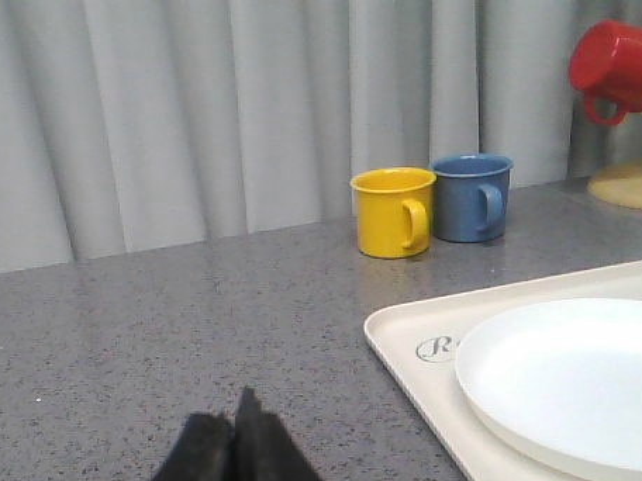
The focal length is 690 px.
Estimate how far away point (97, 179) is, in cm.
73.2
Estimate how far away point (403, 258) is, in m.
0.65
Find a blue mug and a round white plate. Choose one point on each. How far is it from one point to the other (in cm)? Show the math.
Blue mug: pixel (475, 182), depth: about 62.6 cm
Round white plate: pixel (575, 380), depth: about 42.1 cm
Difference in the image plane: about 15.7 cm
Depth difference = 62.6 - 42.1 = 20.5 cm
Total distance = sqrt(difference in the image plane^2 + depth difference^2) = sqrt(15.7^2 + 20.5^2) = 25.8 cm
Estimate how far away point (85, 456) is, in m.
0.42
